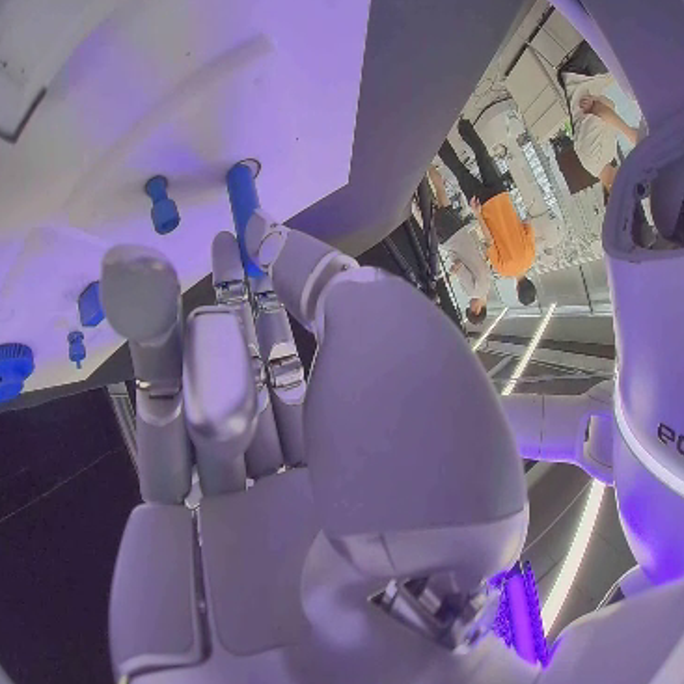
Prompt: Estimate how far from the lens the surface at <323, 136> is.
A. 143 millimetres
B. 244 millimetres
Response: A

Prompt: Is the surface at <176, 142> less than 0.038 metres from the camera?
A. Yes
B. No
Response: B

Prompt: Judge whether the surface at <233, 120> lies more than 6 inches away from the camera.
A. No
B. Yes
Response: A

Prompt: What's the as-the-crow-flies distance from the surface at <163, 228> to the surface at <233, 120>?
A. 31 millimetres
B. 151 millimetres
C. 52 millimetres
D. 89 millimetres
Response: C

